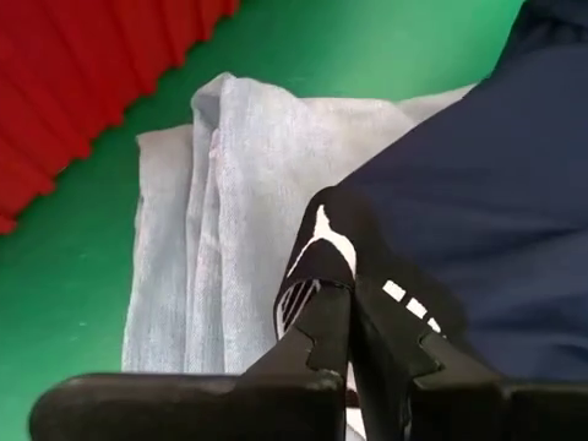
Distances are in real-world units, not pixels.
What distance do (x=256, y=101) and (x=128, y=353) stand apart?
14.1cm

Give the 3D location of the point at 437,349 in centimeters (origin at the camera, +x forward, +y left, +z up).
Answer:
(6.4, -2.4, -2.1)

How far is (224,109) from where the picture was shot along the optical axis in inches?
7.71

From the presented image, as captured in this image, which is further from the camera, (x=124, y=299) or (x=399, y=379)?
(x=124, y=299)

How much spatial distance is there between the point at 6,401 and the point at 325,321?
0.762 ft

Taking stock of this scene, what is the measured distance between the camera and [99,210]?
259 millimetres

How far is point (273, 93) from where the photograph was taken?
0.224 metres

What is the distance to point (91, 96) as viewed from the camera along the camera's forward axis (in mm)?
239

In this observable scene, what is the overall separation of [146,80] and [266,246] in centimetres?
16.0

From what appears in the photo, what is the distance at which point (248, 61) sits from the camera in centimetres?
30.7

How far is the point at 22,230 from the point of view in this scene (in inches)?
9.85

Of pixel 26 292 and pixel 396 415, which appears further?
pixel 26 292

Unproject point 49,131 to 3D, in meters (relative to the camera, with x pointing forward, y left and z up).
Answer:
(0.226, 0.139, 0.051)

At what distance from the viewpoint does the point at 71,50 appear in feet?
0.660

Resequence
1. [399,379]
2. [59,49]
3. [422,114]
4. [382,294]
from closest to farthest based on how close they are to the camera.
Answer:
[399,379]
[382,294]
[59,49]
[422,114]

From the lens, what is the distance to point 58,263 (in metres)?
0.245

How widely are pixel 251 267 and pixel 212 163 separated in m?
0.062

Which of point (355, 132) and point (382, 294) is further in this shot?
point (355, 132)

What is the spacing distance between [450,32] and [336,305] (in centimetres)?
33.4

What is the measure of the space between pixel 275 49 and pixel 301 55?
2.2 centimetres

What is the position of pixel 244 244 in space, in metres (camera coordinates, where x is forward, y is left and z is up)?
(0.181, 0.023, -0.011)

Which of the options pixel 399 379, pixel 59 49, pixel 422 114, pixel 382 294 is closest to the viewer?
pixel 399 379

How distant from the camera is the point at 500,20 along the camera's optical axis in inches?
13.64
